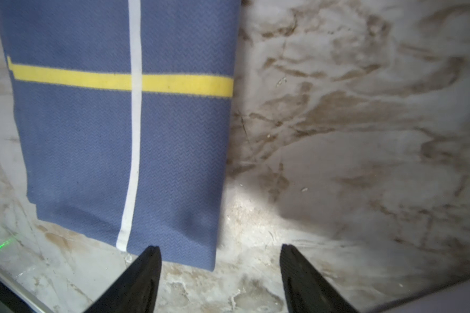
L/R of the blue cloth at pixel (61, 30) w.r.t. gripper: Left
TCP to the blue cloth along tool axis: 6.1 centimeters
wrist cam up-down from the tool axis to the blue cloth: Up: 10.1 centimeters
